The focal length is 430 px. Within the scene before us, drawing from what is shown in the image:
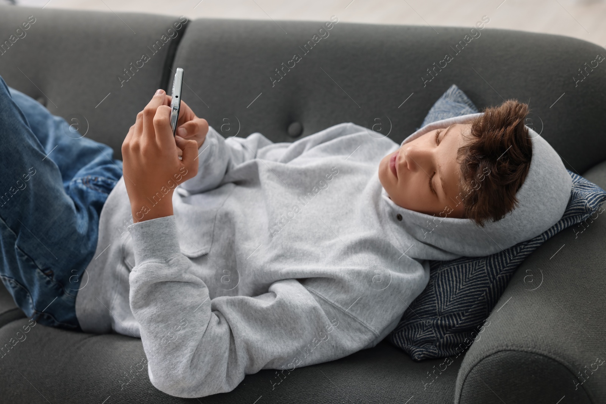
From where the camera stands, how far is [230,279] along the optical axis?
37.9 inches

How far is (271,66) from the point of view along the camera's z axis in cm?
129

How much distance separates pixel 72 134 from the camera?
119 centimetres

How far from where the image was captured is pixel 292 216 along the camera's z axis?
974 millimetres

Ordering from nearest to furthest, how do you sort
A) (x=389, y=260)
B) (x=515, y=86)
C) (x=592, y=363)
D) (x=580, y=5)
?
(x=592, y=363)
(x=389, y=260)
(x=515, y=86)
(x=580, y=5)

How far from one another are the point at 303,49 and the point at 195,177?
0.54 meters

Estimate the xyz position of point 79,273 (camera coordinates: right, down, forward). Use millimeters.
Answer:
(-496, 160, 954)

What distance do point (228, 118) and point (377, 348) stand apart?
0.79m

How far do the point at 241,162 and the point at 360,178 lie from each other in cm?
32

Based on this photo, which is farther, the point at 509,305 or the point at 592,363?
the point at 509,305

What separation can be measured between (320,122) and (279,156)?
0.19 m

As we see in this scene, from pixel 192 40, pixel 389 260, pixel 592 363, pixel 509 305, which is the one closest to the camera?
pixel 592 363

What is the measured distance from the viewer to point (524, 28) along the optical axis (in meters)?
2.32

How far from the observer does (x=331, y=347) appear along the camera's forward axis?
0.85 m

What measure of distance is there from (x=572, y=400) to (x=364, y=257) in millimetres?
418

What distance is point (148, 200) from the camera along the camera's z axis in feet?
2.57

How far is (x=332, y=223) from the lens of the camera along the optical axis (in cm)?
98

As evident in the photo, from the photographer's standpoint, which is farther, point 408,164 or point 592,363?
point 408,164

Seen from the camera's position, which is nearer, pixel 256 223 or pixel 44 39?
pixel 256 223

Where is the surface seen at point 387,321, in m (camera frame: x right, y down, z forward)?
(0.18, 0.25, 0.90)

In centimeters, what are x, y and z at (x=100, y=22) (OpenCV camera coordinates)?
(-65, -58, 139)

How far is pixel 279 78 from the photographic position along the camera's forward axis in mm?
1284

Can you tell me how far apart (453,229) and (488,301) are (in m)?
0.16
